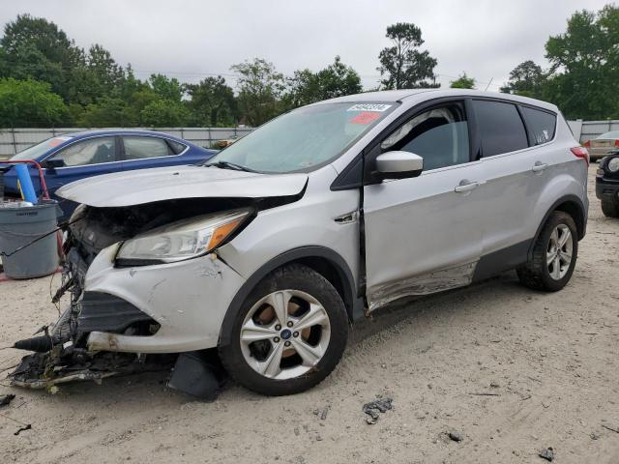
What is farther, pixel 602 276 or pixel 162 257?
pixel 602 276

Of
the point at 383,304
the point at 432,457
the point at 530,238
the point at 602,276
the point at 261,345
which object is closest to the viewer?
the point at 432,457

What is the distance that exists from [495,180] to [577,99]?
53995 millimetres

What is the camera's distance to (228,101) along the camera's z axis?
5984cm

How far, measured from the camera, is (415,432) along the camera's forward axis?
2.48 m

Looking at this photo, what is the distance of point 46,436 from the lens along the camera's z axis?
246cm

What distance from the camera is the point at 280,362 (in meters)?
2.72

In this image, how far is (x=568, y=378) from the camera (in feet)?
9.84

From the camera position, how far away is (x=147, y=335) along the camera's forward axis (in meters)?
2.43

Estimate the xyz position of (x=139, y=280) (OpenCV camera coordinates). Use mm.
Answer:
(-812, 234, 2332)

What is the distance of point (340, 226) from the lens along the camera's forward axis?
285 centimetres

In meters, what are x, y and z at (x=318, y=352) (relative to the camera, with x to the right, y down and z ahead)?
(0.05, 0.69, 2.79)

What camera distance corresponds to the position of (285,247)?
8.54ft

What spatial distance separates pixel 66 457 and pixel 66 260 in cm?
120

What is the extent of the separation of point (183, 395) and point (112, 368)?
438 millimetres

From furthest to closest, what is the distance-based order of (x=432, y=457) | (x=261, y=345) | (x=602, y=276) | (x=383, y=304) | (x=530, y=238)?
1. (x=602, y=276)
2. (x=530, y=238)
3. (x=383, y=304)
4. (x=261, y=345)
5. (x=432, y=457)

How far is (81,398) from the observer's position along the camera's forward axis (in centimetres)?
280

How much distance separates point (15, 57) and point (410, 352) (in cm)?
8238

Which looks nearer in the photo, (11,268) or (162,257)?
(162,257)

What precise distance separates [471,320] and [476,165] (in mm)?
1236

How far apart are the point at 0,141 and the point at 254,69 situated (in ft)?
67.8

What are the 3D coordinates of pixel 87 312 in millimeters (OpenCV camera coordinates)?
(-1093, 398, 2398)

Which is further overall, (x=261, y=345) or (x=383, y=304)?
(x=383, y=304)
